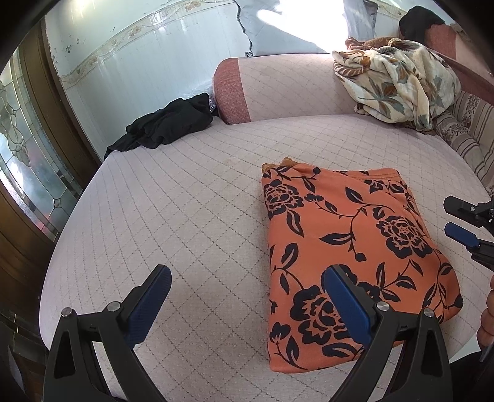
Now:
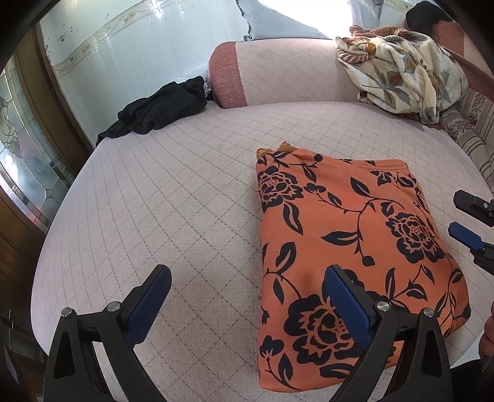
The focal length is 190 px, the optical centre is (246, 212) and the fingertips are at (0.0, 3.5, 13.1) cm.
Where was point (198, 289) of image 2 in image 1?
[213, 288]
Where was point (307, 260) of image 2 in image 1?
[307, 257]
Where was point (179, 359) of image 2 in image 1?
[195, 352]
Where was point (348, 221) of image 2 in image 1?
[342, 225]
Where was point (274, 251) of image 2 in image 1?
[279, 251]
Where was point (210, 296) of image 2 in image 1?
[224, 294]
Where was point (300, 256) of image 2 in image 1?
[302, 254]
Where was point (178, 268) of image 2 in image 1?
[194, 271]
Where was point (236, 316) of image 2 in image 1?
[248, 311]
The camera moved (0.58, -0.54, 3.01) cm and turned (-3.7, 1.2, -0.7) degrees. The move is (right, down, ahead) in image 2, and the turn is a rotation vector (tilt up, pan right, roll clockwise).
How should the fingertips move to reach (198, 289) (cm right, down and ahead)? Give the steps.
Same point in image 1: (213, 288)
Lens distortion: small
Without the rotation = (213, 288) rotated by (3.7, -1.2, 0.7) degrees = (209, 274)
Disparity in y = 274 - 289 = -15 px
Pixels from centre = 274 - 212 = 62 px
Depth = (focal length * move down - pixels from centre * move ahead) / disparity = (190 * (-0.54) - 62 * 3.01) / (-15) = (-102.6 - 186.62) / (-15) = -289.22 / (-15) = 19.3 cm
Right of the camera: about -5.2 cm
Down from the camera: about 8.5 cm
From the fingertips = (right, down, depth) - fingertips = (-5.2, 8.5, 19.3) - (0.0, 3.5, 13.1) = (-5.2, 5.0, 6.2) cm
Between the fingers? no
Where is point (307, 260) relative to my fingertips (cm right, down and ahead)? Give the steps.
Same point in image 1: (307, 257)
Lens distortion: small
Without the rotation = (307, 257) rotated by (3.7, -1.2, 0.7) degrees = (301, 245)
Disparity in y = 245 - 260 = -15 px
Pixels from centre = 245 - 212 = 33 px
Depth = (focal length * move down - pixels from centre * move ahead) / disparity = (190 * (-0.54) - 33 * 3.01) / (-15) = (-102.6 - 99.33) / (-15) = -201.93 / (-15) = 13.5 cm
Right of the camera: about 4.6 cm
Down from the camera: about 3.6 cm
From the fingertips = (right, down, depth) - fingertips = (4.6, 3.6, 13.5) - (0.0, 3.5, 13.1) = (4.6, 0.1, 0.4) cm
Between the fingers? maybe
